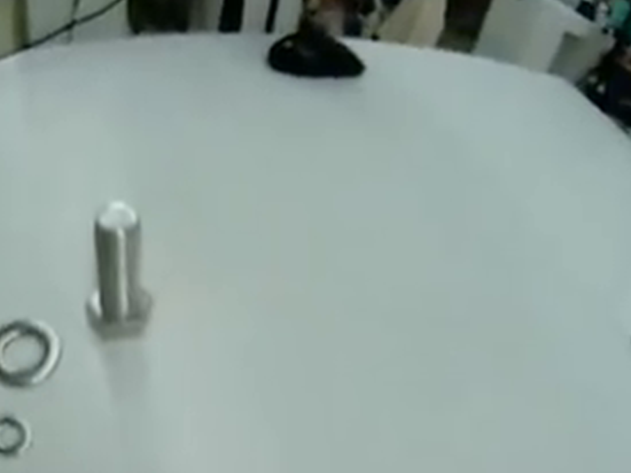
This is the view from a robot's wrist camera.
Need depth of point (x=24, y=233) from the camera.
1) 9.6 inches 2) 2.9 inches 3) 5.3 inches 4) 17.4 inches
1) 9.6 inches
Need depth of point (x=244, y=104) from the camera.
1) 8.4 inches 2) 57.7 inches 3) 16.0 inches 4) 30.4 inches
3) 16.0 inches
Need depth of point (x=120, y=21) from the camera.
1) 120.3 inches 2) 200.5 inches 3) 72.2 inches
3) 72.2 inches
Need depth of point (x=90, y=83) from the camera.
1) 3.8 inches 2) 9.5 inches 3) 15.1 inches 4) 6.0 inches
3) 15.1 inches
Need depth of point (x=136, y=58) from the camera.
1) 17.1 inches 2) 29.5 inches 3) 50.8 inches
1) 17.1 inches
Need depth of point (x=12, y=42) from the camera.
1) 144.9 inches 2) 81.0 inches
2) 81.0 inches
